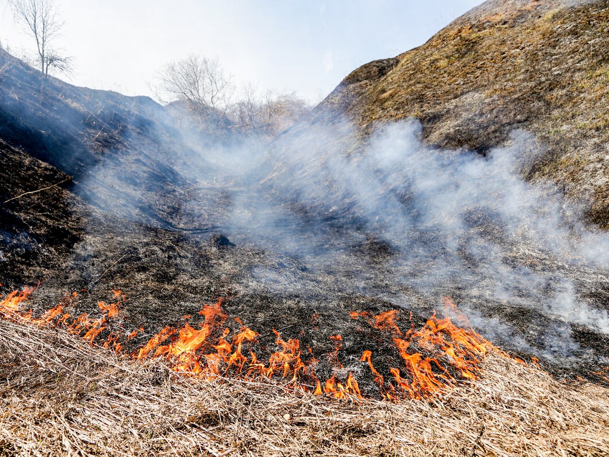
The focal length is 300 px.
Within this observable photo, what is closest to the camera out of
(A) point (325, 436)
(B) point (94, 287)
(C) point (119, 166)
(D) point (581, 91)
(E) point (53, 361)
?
(A) point (325, 436)

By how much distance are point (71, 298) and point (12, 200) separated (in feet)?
10.3

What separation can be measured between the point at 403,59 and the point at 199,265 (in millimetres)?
13604

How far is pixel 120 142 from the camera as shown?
40.0ft

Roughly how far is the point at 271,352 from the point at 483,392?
1869 millimetres

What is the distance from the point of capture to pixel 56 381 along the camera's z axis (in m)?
2.32

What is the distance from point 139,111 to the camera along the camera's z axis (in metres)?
18.1

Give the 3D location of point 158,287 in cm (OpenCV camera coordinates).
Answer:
(-222, 89, 444)

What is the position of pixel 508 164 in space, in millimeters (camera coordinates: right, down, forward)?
(4743, -1486, 7134)

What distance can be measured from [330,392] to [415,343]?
1.25m

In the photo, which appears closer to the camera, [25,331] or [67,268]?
[25,331]

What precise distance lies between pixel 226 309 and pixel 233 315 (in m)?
0.21

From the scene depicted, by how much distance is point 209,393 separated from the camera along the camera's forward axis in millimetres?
2344

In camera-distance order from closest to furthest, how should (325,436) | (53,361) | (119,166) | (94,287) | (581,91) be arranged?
(325,436), (53,361), (94,287), (581,91), (119,166)

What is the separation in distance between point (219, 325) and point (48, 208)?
16.4ft

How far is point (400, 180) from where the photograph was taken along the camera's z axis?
28.4 feet

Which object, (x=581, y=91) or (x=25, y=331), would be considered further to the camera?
(x=581, y=91)

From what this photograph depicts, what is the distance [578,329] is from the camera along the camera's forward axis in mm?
3699

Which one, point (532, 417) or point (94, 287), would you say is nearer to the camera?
point (532, 417)

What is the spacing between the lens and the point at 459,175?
7.74 m

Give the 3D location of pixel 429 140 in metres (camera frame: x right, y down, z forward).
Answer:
(3.71, -2.61, 9.03)

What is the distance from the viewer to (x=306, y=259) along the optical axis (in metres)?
6.40

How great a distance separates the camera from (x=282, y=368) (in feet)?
9.14
